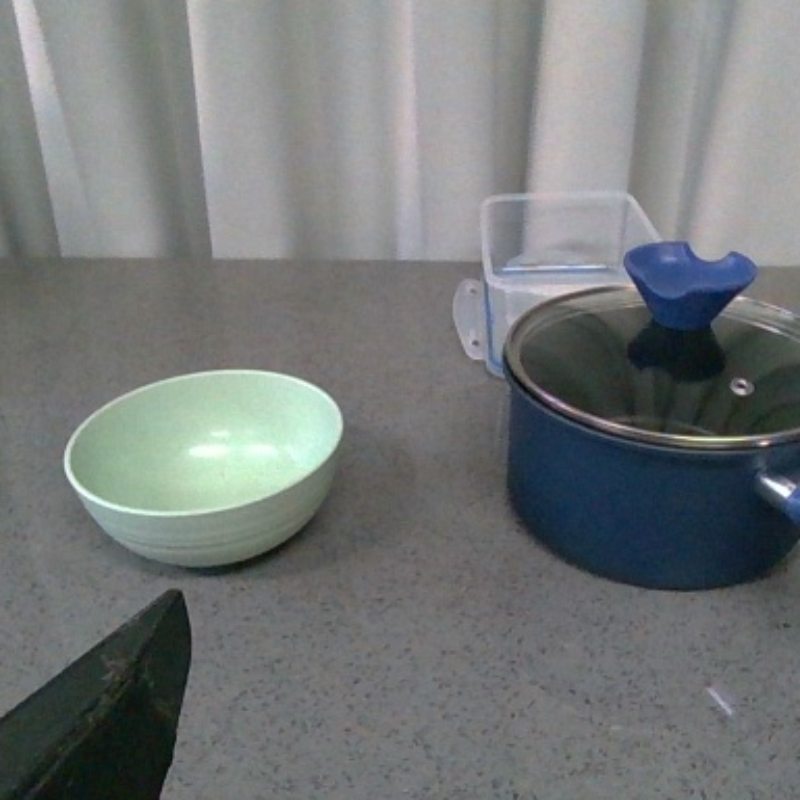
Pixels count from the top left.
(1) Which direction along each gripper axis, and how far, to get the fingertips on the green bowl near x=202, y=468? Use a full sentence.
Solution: Using the gripper's own axes, the move from the fingertips to the green bowl near x=202, y=468 is 14.5 centimetres to the left, 18.2 centimetres down and 31.3 centimetres forward.
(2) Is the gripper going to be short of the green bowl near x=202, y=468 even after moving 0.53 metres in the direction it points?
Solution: no
